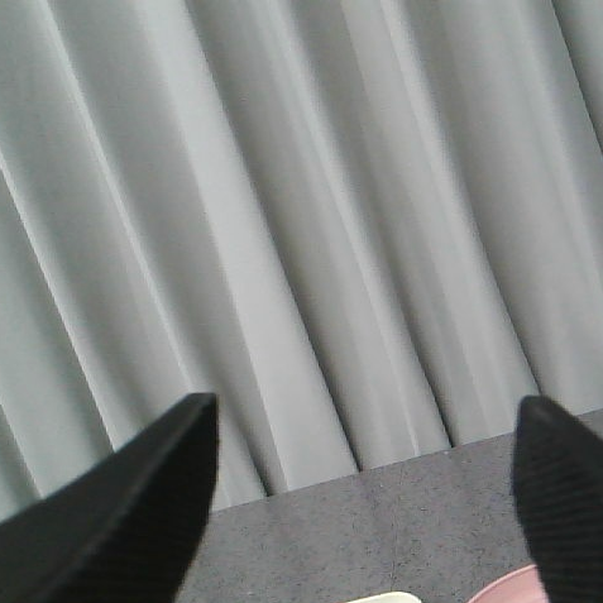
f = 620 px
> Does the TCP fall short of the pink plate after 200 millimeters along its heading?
Yes.
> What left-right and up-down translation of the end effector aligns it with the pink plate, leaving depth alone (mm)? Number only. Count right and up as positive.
119, -331
